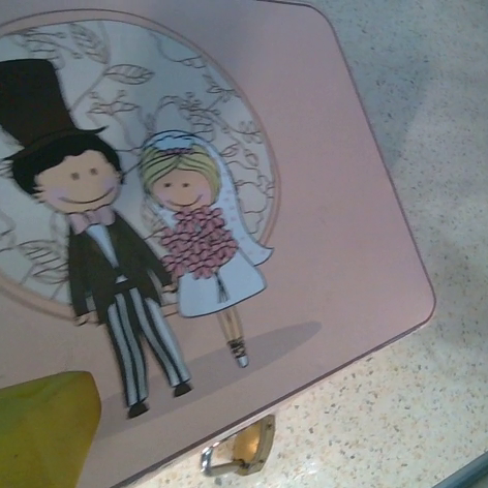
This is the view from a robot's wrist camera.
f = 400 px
- If I drag the cartoon couple at (65, 165) straight away from the small brass padlock at (253, 441), which way does it move in the image, right or left?
- left
- When the wrist drifts left in the image from above the cartoon couple at (65, 165), is it going away from or toward the small brass padlock at (253, 441)?
- away from
- If this image loads line by line from the top down, which of the small brass padlock at (253, 441) or the cartoon couple at (65, 165) appears on screen first?
- the cartoon couple
